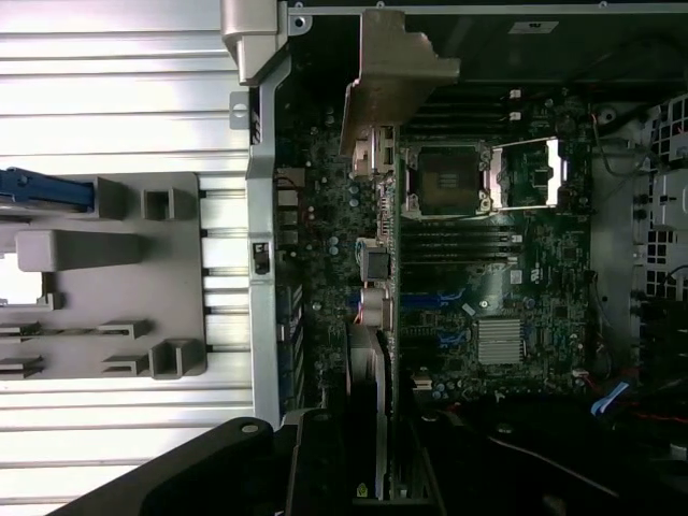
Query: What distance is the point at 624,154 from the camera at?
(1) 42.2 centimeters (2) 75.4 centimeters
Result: 1
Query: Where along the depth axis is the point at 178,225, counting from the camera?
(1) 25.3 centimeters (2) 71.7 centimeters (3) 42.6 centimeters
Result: 3
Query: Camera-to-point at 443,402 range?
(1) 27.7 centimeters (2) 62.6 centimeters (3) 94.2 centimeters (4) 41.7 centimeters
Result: 4
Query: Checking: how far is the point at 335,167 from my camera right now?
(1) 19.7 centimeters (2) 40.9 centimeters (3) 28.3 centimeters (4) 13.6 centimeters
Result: 2
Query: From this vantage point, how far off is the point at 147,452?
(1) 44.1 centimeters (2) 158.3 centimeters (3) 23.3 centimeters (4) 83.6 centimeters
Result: 1
